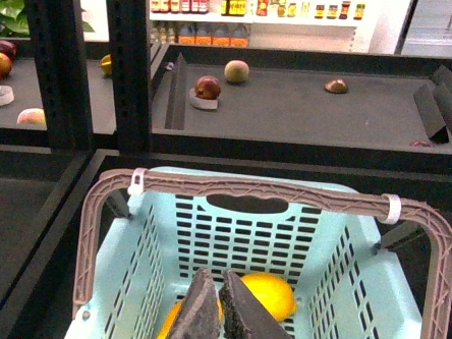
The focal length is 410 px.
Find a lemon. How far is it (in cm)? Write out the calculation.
Pixel: (270, 289)
Opposite edges: (256, 273), (292, 313)
Apparent span = √((292 - 256)² + (313 - 273)²) = 54 px
Actual span ≈ 6.9 cm
Distance from the camera = focal length × actual span / apparent span = 410 × 6.9 / 54 = 52.4 cm
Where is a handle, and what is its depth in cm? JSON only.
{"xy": [388, 208], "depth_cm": 29.6}
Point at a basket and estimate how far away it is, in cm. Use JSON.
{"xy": [355, 322], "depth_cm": 41.4}
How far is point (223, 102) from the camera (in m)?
1.242
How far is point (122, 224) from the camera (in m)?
0.434
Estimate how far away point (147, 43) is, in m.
0.769
